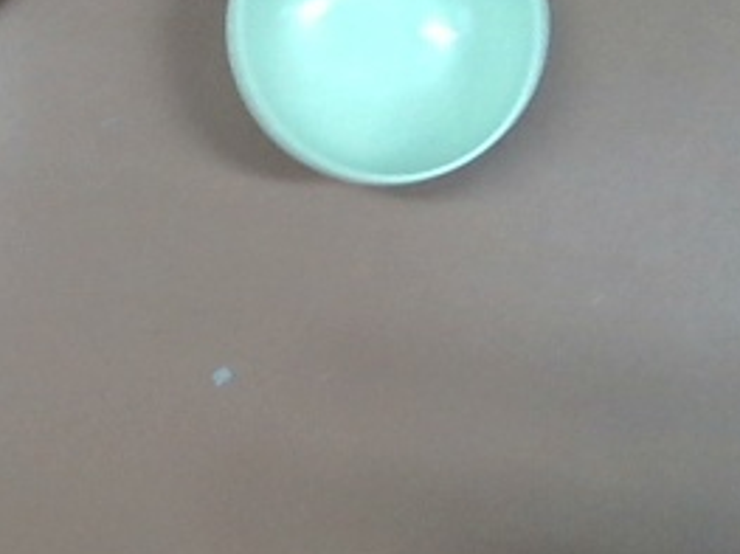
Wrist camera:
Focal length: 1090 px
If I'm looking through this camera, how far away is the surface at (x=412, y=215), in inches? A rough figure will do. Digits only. 21
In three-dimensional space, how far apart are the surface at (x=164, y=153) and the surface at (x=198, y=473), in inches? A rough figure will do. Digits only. 6
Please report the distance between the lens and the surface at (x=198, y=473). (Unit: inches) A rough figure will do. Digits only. 21
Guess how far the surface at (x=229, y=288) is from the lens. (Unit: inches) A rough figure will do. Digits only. 20
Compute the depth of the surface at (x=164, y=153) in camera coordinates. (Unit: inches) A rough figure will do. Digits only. 20
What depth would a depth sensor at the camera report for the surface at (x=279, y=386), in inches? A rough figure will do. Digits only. 21
